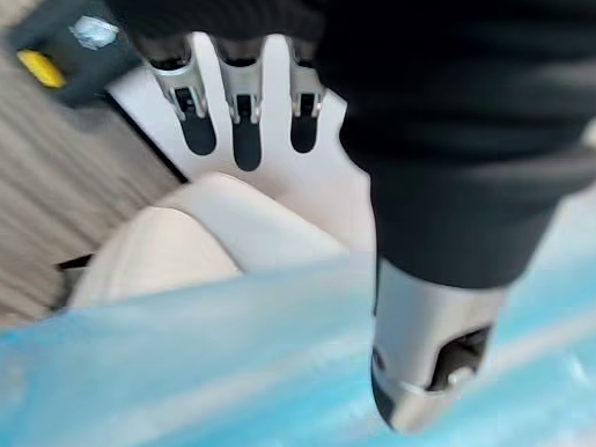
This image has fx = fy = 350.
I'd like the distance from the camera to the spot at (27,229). 0.850 m
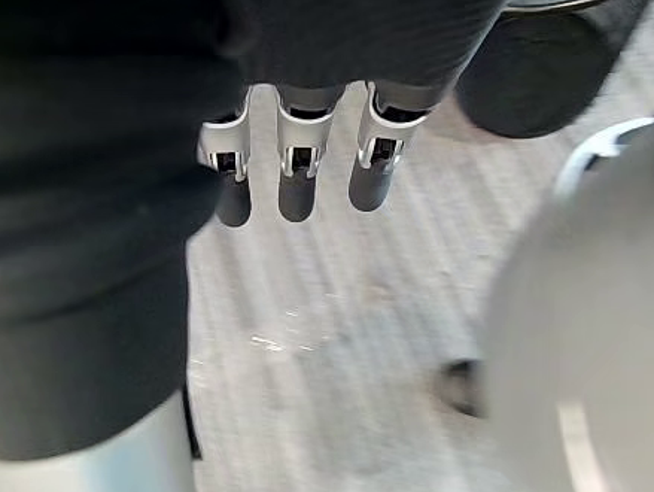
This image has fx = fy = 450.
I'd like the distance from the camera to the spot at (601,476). 0.121 m
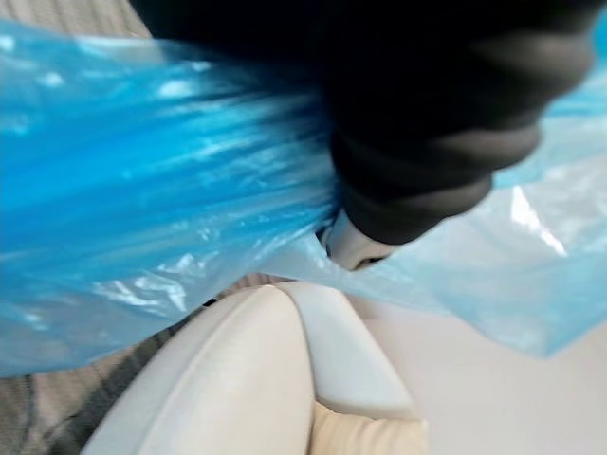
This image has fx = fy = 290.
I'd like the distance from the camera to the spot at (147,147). 0.074 m
